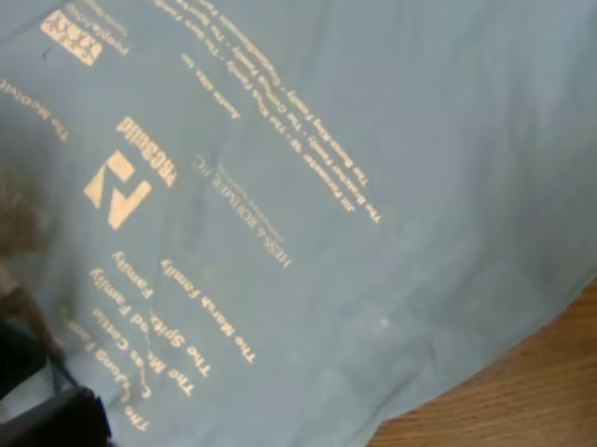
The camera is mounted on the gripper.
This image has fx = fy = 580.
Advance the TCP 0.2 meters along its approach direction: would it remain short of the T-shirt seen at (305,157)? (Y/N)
Y
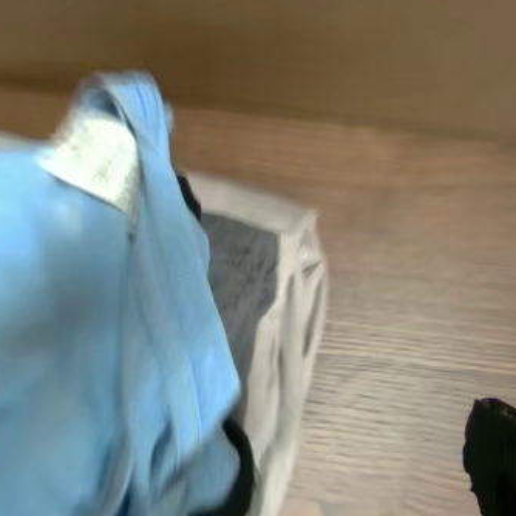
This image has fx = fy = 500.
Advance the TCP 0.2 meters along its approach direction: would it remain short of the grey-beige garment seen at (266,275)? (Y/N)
N
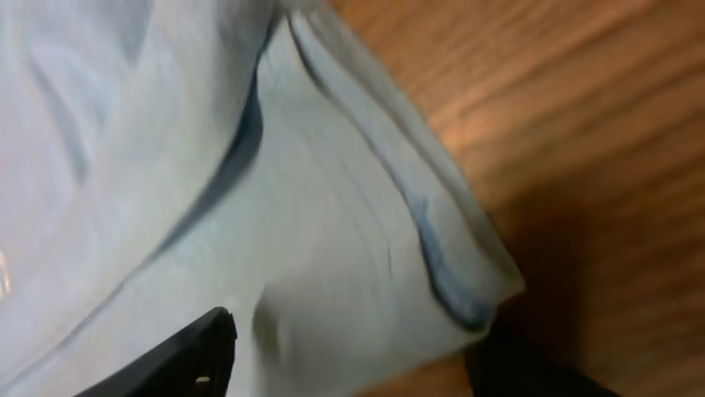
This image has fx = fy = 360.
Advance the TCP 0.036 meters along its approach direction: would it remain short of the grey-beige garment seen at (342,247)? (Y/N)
N
